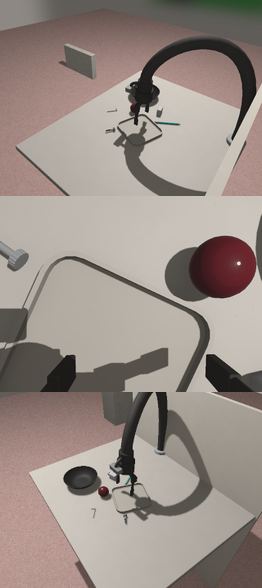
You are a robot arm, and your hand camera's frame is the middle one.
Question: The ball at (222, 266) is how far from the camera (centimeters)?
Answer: around 16.3 centimeters

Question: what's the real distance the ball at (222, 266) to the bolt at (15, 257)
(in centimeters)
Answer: around 17.9 centimeters

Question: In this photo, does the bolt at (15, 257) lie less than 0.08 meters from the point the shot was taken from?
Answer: no

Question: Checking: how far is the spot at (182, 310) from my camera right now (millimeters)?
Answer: around 213 millimeters

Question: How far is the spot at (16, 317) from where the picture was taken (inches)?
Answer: around 8.0 inches

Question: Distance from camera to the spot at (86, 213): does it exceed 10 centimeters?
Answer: yes

